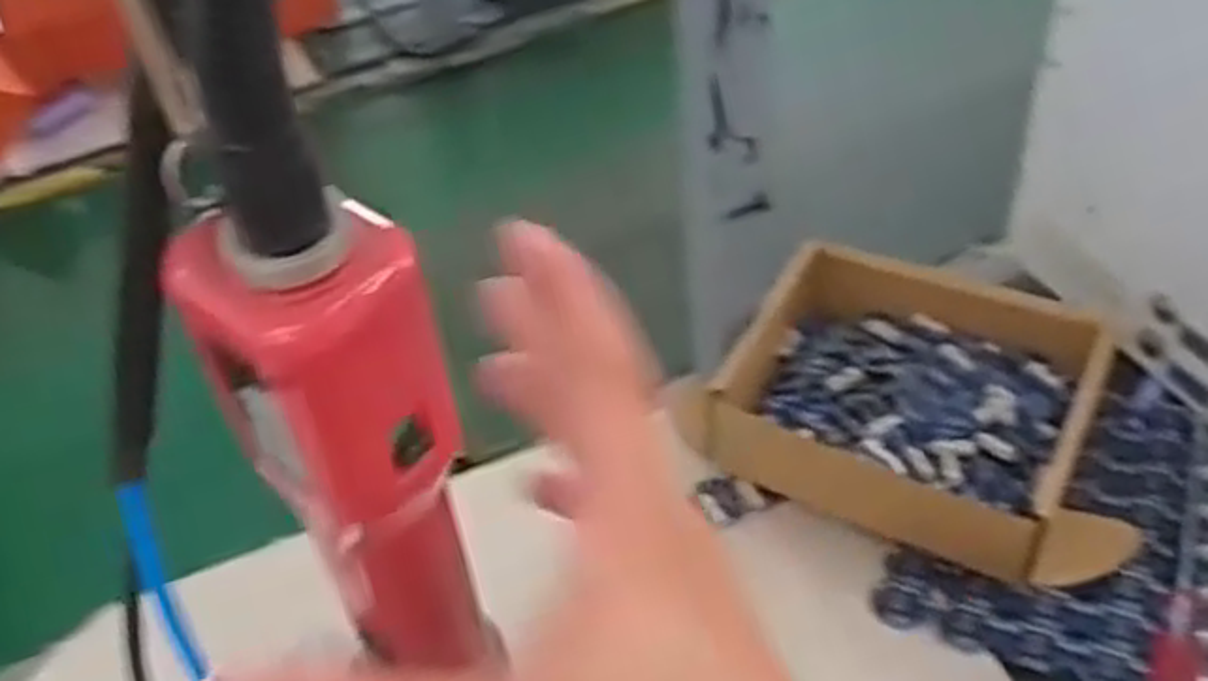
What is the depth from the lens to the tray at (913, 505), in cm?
59.9
